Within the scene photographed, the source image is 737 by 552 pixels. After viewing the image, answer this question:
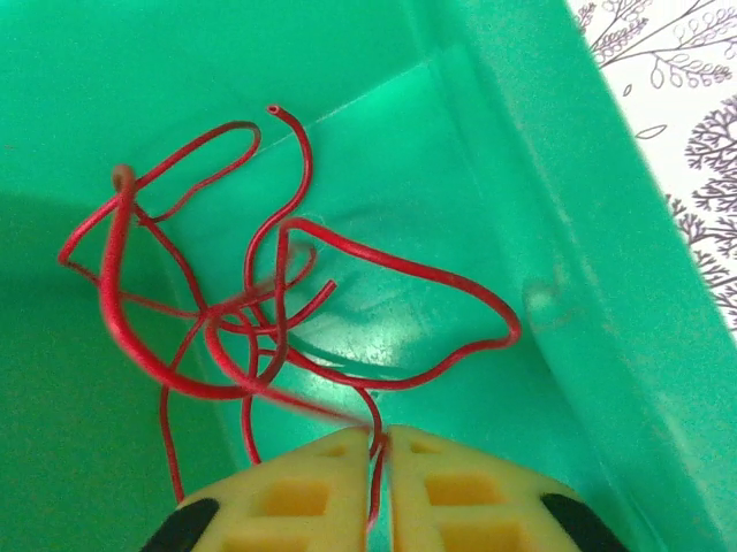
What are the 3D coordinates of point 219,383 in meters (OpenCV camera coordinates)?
(-0.046, 0.033, 0.136)

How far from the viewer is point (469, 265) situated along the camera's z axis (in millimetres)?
116

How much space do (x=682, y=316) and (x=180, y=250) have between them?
0.133 m

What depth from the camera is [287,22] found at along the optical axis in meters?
0.087

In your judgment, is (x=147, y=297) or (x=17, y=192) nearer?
(x=17, y=192)

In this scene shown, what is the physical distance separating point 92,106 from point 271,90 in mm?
38

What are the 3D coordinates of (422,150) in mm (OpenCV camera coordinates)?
(13, -33, 119)

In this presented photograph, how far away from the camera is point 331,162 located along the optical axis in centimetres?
12.6

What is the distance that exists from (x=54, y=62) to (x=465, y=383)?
0.110m

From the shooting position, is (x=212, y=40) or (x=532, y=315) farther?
(x=532, y=315)

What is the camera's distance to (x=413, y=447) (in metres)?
0.080

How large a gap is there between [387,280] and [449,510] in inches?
2.72

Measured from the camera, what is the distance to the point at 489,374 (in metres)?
0.115

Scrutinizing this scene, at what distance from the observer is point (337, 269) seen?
126 mm

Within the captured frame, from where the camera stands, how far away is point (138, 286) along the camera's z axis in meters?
0.127

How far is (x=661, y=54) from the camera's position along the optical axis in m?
0.108

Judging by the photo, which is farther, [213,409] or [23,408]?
[213,409]
